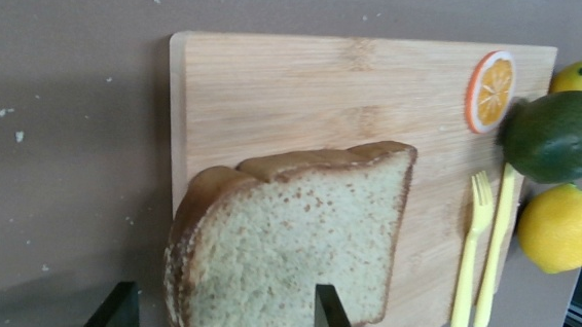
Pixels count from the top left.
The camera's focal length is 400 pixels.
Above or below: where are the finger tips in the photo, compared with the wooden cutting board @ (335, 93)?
The finger tips appear below the wooden cutting board @ (335, 93) in the photo.
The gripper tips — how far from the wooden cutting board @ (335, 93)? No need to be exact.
I'd put it at 4 in.
